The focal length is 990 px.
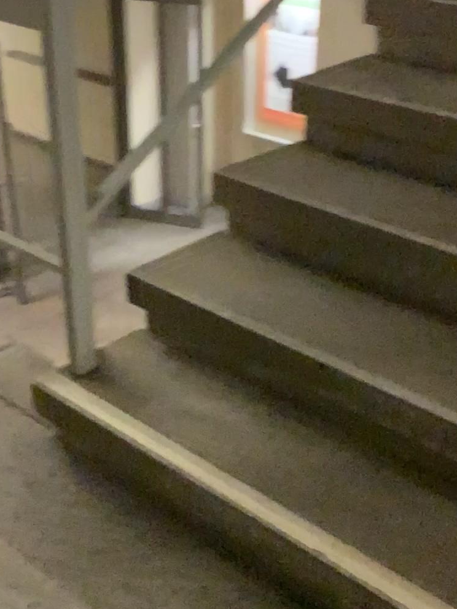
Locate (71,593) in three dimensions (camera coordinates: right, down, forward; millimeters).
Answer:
(-286, 529, 1781)

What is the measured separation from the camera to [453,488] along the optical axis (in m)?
1.81

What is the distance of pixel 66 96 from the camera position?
1857mm

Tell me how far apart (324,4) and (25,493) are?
2.74 meters

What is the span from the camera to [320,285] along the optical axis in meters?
2.20

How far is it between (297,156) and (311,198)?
1.06 feet

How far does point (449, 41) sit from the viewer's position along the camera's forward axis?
96.1 inches

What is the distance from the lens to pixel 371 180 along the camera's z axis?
233 centimetres

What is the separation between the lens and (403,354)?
193 centimetres

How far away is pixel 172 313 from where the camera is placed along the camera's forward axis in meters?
2.18

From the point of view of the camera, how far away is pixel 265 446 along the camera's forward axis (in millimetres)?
1917

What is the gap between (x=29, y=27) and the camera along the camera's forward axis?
6.77 ft

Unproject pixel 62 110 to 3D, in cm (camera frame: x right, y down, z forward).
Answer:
(-31, -37, 187)

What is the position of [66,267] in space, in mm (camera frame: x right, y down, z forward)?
(-334, -77, 2030)
